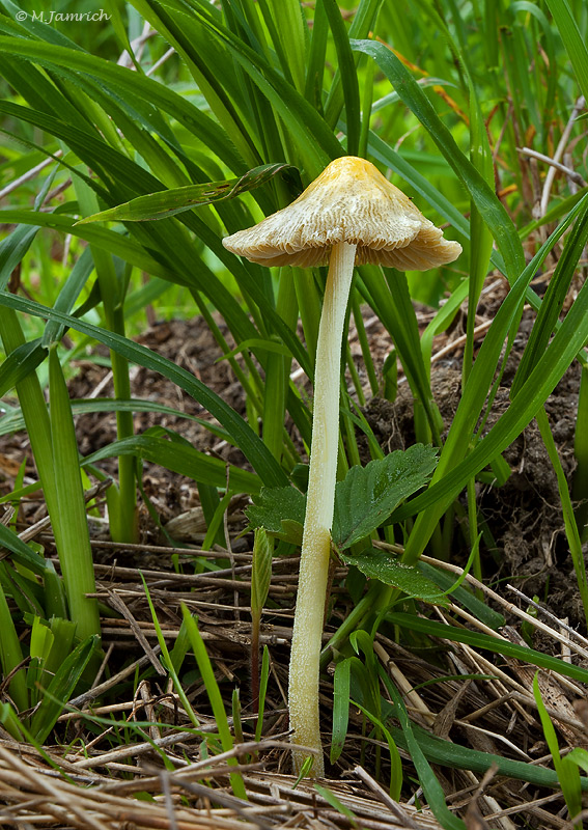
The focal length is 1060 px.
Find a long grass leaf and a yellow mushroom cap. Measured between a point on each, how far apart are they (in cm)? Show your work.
Long grass leaf: at (451, 155), depth ~ 16.9 cm
Yellow mushroom cap: at (347, 220), depth ~ 15.0 cm
Gap in the image plane ~ 2.2 cm
Depth gap = 16.9 - 15.0 = 1.9 cm
Distance = sqrt(gap in the image plane**2 + depth gap**2) = sqrt(2.2**2 + 1.9**2) = 2.9 cm
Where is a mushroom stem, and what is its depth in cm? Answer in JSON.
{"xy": [317, 516], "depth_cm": 16.1}
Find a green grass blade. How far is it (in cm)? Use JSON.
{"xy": [72, 507], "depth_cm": 18.7}
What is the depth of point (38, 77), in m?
0.187
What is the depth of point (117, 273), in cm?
22.1
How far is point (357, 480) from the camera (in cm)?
17.3
